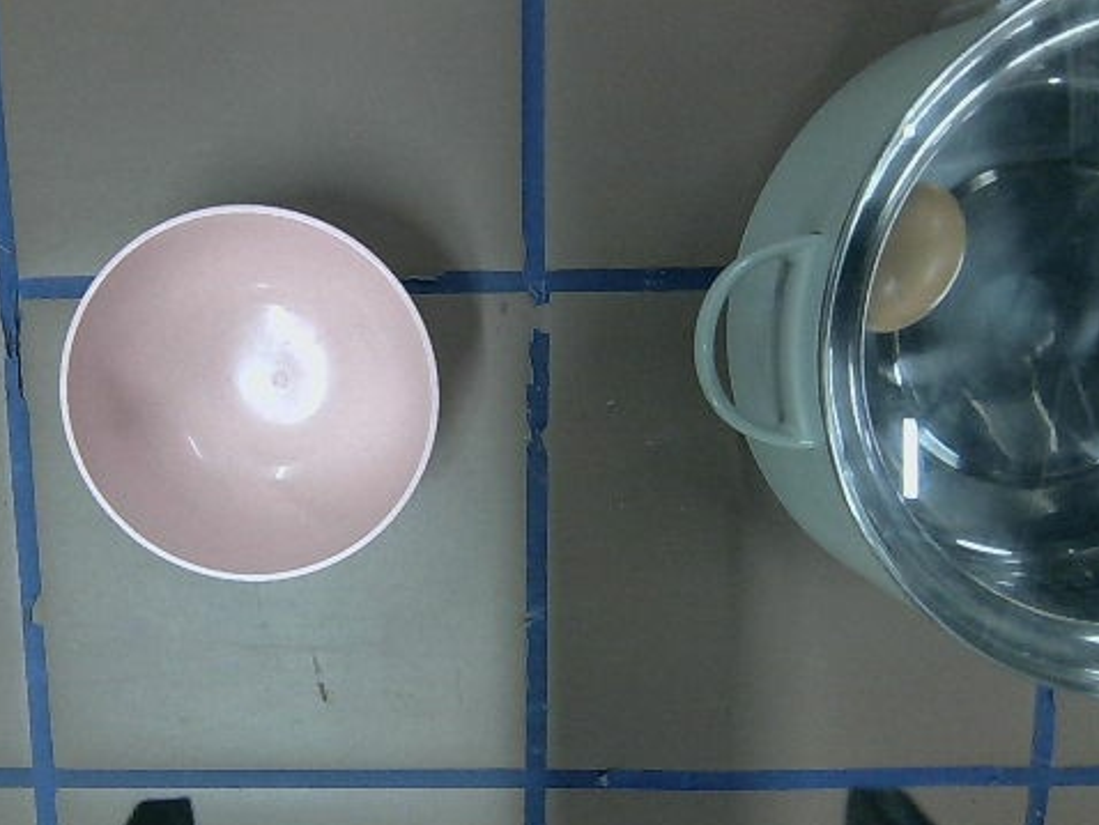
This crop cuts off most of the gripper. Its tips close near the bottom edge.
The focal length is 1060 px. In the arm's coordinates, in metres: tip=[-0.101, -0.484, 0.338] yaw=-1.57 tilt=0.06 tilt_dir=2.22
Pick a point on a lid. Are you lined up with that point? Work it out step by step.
Lid: pixel (992, 322)
Going straight down, the gripper lands at: (490, 460)
Gap right in the picture ≈ 0.209 m
Gap up in the picture ≈ 0.065 m
Picture right, in the arm's axes = (cos(yaw), sin(yaw)) = (cos(-1.57), sin(-1.57)) = (0.001, -1.000)
Picture up, in the arm's axes = (-sin(yaw), cos(yaw)) = (1.000, 0.001)
Move = gap right × picture right + gap up × picture up = 0.209 × (0.001, -1.000) + 0.065 × (1.000, 0.001) = (0.065, -0.209) m
Goal = tip + move = (-0.101, -0.484) + (0.065, -0.209) = (-0.036, -0.693) m
Length of the move = √(0.065² + (-0.209)²) = 0.219 m
Lined up (within 0.02 m)? 0.219 ≥ 0.02, so no
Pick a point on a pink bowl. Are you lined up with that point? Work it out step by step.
Pink bowl: pixel (251, 378)
Going straight down, the gripper lands at: (490, 460)
Gap right in the picture ≈ -0.109 m
Gap up in the picture ≈ 0.039 m
Picture right, in the arm's axes = (cos(yaw), sin(yaw)) = (cos(-1.57), sin(-1.57)) = (0.001, -1.000)
Picture up, in the arm's axes = (-sin(yaw), cos(yaw)) = (1.000, 0.001)
Move = gap right × picture right + gap up × picture up = -0.109 × (0.001, -1.000) + 0.039 × (1.000, 0.001) = (0.039, 0.109) m
Goal = tip + move = (-0.101, -0.484) + (0.039, 0.109) = (-0.062, -0.375) m
Length of the move = √(0.039² + 0.109²) = 0.116 m
Lined up (within 0.02 m)? 0.116 ≥ 0.02, so no
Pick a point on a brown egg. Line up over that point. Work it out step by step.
Brown egg: pixel (920, 258)
Going straight down, the gripper lands at: (490, 460)
Gap right in the picture ≈ 0.164 m
Gap up in the picture ≈ 0.090 m
Picture right, in the arm's axes = (cos(yaw), sin(yaw)) = (cos(-1.57), sin(-1.57)) = (0.001, -1.000)
Picture up, in the arm's axes = (-sin(yaw), cos(yaw)) = (1.000, 0.001)
Move = gap right × picture right + gap up × picture up = 0.164 × (0.001, -1.000) + 0.090 × (1.000, 0.001) = (0.090, -0.164) m
Goal = tip + move = (-0.101, -0.484) + (0.090, -0.164) = (-0.011, -0.648) m
Length of the move = √(0.090² + (-0.164)²) = 0.187 m
Lined up to begin with (within 0.02 m)? 0.187 ≥ 0.02, so no
